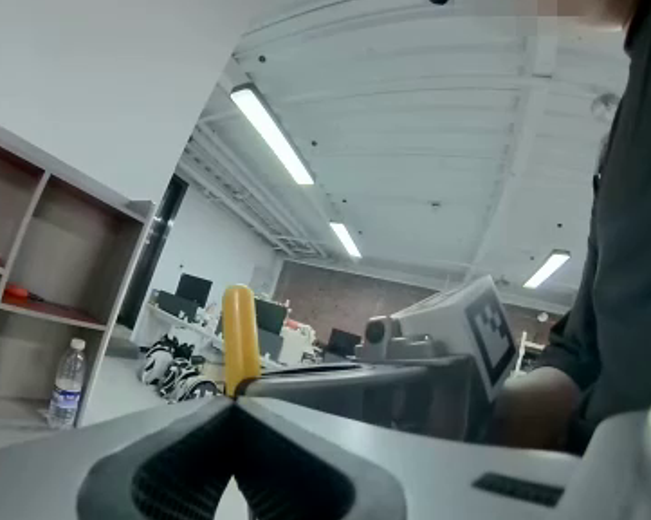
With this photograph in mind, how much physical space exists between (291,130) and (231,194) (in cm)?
196.5

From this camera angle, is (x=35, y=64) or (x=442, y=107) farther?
(x=442, y=107)

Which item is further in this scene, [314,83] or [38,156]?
[314,83]

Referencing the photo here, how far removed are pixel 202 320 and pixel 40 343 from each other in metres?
2.753

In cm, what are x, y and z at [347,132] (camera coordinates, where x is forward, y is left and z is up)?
(246.3, -23.9, 115.2)

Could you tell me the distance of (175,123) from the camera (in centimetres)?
69.0

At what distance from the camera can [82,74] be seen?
401mm

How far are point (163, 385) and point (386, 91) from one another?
325.4cm

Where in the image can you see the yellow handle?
(237, 338)

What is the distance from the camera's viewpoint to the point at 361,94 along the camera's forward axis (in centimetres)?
199.8

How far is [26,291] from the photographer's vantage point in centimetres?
33.2

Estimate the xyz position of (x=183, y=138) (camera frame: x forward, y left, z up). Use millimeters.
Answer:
(727, 417, 391)

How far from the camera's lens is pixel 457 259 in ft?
15.249

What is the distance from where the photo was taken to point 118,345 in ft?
8.625

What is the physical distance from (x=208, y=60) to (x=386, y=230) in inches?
150.48

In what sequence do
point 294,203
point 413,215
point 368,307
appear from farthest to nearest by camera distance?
point 368,307
point 294,203
point 413,215

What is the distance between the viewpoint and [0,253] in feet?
0.971

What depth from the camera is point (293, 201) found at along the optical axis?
409.4 cm
